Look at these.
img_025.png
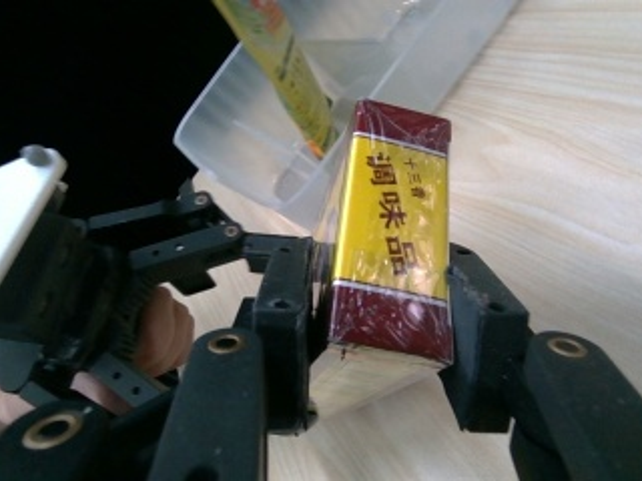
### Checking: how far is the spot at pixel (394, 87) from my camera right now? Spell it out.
twenty-five centimetres

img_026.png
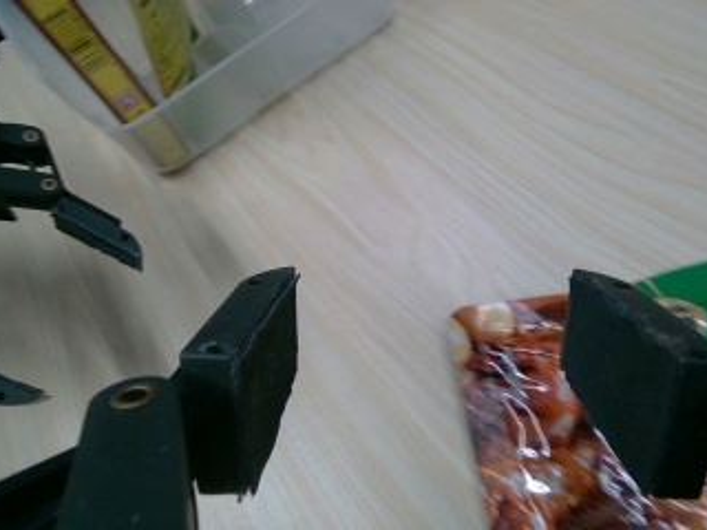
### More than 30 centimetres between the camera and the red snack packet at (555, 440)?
no

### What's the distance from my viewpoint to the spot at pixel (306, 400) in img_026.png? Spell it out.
twenty-two centimetres

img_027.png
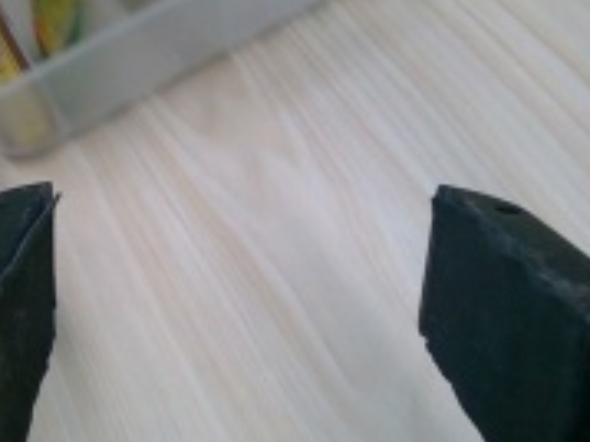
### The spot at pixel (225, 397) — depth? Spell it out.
twenty-three centimetres

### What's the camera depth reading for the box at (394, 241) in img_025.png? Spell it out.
nine centimetres

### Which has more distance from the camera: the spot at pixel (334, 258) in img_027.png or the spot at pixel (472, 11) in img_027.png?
the spot at pixel (472, 11) in img_027.png

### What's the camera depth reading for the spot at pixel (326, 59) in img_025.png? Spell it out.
thirty-six centimetres

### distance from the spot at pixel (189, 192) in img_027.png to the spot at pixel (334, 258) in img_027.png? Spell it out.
six centimetres

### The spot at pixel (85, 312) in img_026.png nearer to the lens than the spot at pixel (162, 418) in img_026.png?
no

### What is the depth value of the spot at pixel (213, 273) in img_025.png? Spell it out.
thirty-eight centimetres

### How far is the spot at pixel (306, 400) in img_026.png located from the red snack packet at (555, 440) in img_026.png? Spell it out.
eleven centimetres

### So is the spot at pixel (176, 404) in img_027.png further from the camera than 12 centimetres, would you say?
yes

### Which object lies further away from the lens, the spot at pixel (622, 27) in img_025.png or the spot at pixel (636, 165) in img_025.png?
the spot at pixel (622, 27) in img_025.png

